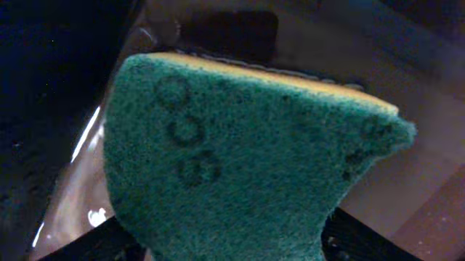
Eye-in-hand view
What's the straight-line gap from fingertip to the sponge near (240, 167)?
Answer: About 42 millimeters from the sponge near (240, 167).
